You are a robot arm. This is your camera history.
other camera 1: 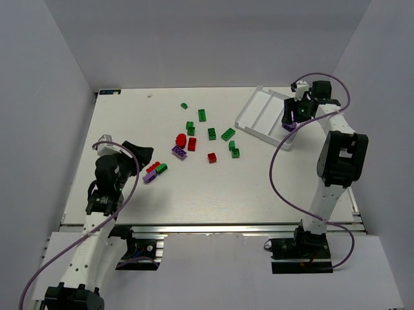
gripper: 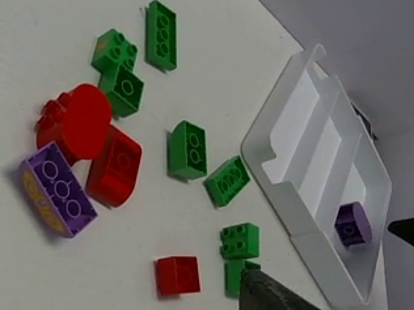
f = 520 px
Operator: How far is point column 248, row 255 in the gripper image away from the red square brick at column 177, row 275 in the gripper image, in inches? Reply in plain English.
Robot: About 4.2 inches.
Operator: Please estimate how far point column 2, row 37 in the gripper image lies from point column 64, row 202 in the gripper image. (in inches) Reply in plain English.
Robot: Estimated: 5.2 inches.
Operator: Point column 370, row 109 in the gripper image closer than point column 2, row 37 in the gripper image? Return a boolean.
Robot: false
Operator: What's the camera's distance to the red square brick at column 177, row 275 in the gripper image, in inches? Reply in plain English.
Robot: Estimated at 16.8 inches.
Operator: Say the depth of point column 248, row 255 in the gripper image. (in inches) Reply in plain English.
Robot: 20.1 inches, roughly.
